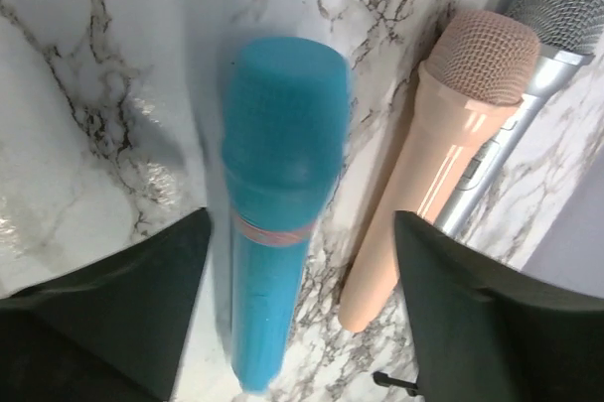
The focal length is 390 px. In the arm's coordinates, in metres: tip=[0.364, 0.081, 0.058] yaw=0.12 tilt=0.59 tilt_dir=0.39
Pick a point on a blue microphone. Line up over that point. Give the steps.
Blue microphone: pixel (285, 106)
Where the gripper would land: (303, 217)
Offset right in the image ≈ -0.006 m
Offset up in the image ≈ 0.052 m
Image right, in the arm's axes = (cos(yaw), sin(yaw)) = (cos(0.12), sin(0.12)) = (0.993, 0.120)
Image up, in the arm's axes = (-sin(yaw), cos(yaw)) = (-0.120, 0.993)
Move = offset right × image right + offset up × image up = -0.006 × (0.993, 0.120) + 0.052 × (-0.120, 0.993) = (-0.012, 0.051) m
New position = tip + move = (0.364, 0.081) + (-0.012, 0.051) = (0.352, 0.132) m
Distance to move = √((-0.012)² + 0.051²) = 0.052 m
Lined up already (within 0.02 m)? 0.052 ≥ 0.02, so no
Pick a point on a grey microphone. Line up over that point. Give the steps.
Grey microphone: pixel (563, 4)
Where the gripper would land: (303, 217)
Offset right in the image ≈ 0.140 m
Offset up in the image ≈ 0.054 m
Image right, in the arm's axes = (cos(yaw), sin(yaw)) = (cos(0.12), sin(0.12)) = (0.993, 0.120)
Image up, in the arm's axes = (-sin(yaw), cos(yaw)) = (-0.120, 0.993)
Move = offset right × image right + offset up × image up = 0.140 × (0.993, 0.120) + 0.054 × (-0.120, 0.993) = (0.133, 0.070) m
New position = tip + move = (0.364, 0.081) + (0.133, 0.070) = (0.497, 0.151) m
Distance to move = √(0.133² + 0.070²) = 0.150 m
Lined up already (within 0.02 m)? 0.150 ≥ 0.02, so no
